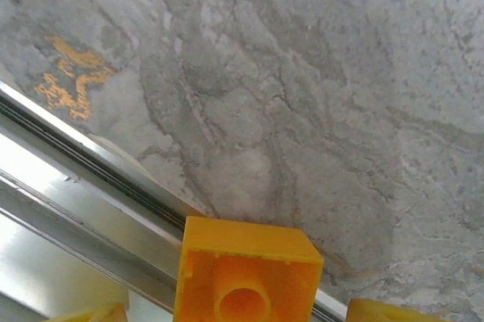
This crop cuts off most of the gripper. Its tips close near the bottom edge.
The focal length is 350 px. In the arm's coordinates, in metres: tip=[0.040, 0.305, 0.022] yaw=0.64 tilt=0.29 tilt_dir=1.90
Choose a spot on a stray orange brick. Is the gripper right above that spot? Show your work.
Stray orange brick: at (246, 307)
Going straight down, the gripper lands at: (238, 318)
Error right in the picture ≈ 0.002 m
Error up in the picture ≈ 0.007 m
Picture right, in the arm's axes = (cos(yaw), sin(yaw)) = (cos(0.64), sin(0.64)) = (0.802, 0.597)
Picture up, in the arm's axes = (-sin(yaw), cos(yaw)) = (-0.597, 0.802)
Move = error right × picture right + error up × picture up = 0.002 × (0.802, 0.597) + 0.007 × (-0.597, 0.802) = (-0.003, 0.007) m
Goal = tip + move = (0.040, 0.305) + (-0.003, 0.007) = (0.037, 0.312) m
Distance to move = √((-0.003)² + 0.007²) = 0.008 m
Lined up (within 0.02 m)? 0.008 < 0.02, so yes
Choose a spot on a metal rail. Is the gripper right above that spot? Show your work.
Metal rail: at (28, 232)
Going straight down, the gripper lands at: (238, 318)
Error right in the picture ≈ -0.055 m
Error up in the picture ≈ 0.025 m
Picture right, in the arm's axes = (cos(yaw), sin(yaw)) = (cos(0.64), sin(0.64)) = (0.802, 0.597)
Picture up, in the arm's axes = (-sin(yaw), cos(yaw)) = (-0.597, 0.802)
Move = error right × picture right + error up × picture up = -0.055 × (0.802, 0.597) + 0.025 × (-0.597, 0.802) = (-0.059, -0.013) m
Goal = tip + move = (0.040, 0.305) + (-0.059, -0.013) = (-0.019, 0.292) m
Distance to move = √((-0.059)² + (-0.013)²) = 0.060 m
Lined up (within 0.02 m)? 0.060 ≥ 0.02, so no
